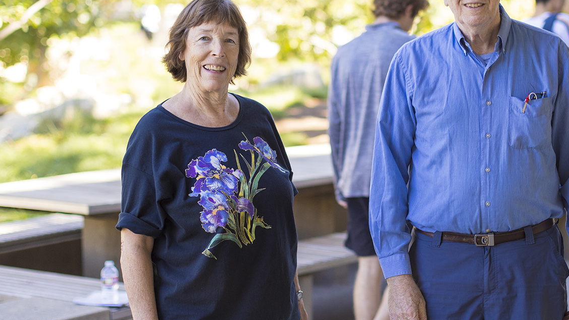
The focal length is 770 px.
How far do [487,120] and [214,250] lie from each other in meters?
0.95

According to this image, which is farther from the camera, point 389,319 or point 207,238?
point 389,319

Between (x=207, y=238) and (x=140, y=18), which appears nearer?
(x=207, y=238)

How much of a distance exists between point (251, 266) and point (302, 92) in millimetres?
22977

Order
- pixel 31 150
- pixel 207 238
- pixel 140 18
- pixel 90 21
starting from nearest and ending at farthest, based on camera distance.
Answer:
1. pixel 207 238
2. pixel 31 150
3. pixel 90 21
4. pixel 140 18

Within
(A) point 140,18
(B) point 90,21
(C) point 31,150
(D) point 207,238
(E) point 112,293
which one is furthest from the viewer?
(A) point 140,18

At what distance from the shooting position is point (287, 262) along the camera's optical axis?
2.58 meters

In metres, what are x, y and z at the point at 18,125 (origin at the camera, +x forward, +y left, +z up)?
(18.27, 6.18, 0.79)

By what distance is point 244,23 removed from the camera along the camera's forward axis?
2659mm

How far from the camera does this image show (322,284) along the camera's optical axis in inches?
255

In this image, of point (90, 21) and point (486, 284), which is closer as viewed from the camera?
point (486, 284)

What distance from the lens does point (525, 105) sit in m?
2.41

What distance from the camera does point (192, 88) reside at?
2539 millimetres

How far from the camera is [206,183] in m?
2.36

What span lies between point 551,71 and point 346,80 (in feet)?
6.28

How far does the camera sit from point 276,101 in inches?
912

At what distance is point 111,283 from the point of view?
152 inches

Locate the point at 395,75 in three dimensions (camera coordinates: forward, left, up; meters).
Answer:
(2.60, -0.38, 0.29)

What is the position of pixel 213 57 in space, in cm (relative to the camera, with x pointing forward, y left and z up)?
(249, 23, 33)

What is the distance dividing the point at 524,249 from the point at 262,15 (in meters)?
19.9

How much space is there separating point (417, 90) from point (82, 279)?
2626mm

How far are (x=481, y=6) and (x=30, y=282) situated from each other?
3000mm

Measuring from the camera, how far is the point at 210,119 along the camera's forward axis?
8.22ft
